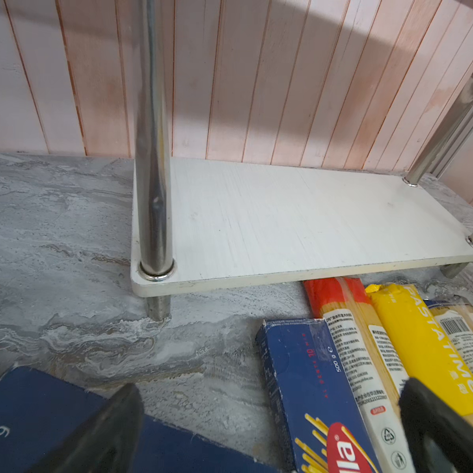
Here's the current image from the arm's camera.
the spaghetti box at pixel 315,411 from fingertips, gripper axes = Right by 4 centimeters, then down by 12 centimeters, then forward by 7 centimeters.
